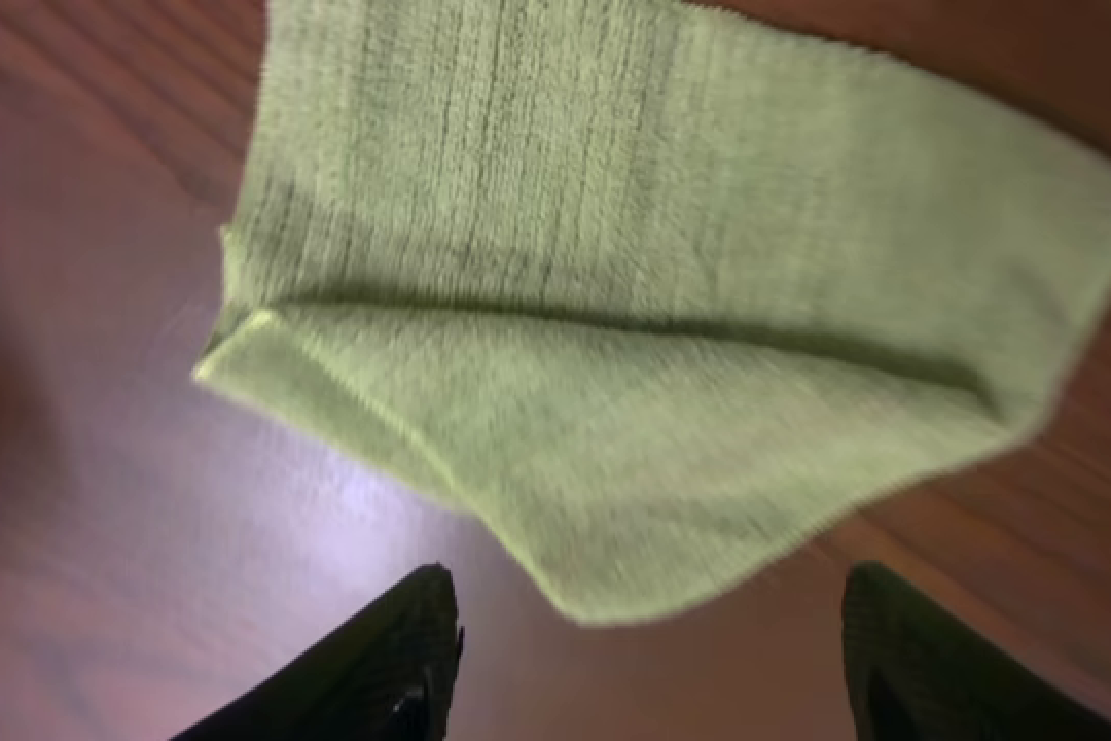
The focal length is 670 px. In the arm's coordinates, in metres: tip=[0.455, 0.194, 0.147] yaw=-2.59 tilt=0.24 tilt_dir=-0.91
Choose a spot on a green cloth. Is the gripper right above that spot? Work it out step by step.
Green cloth: pixel (673, 276)
Spot straight below the gripper: (655, 380)
Offset right in the image ≈ 0.006 m
Offset up in the image ≈ 0.039 m
Image right, in the arm's axes = (cos(yaw), sin(yaw)) = (cos(-2.59), sin(-2.59)) = (-0.852, -0.524)
Image up, in the arm's axes = (-sin(yaw), cos(yaw)) = (0.524, -0.852)
Move = offset right * image right + offset up * image up = 0.006 * (-0.852, -0.524) + 0.039 * (0.524, -0.852) = (0.015, -0.036) m
Goal = tip + move = (0.455, 0.194) + (0.015, -0.036) = (0.470, 0.158) m
Length of the move = sqrt(0.015^2 + (-0.036)^2) = 0.039 m
Lined up (within 0.02 m)? 0.039 >= 0.02, so no
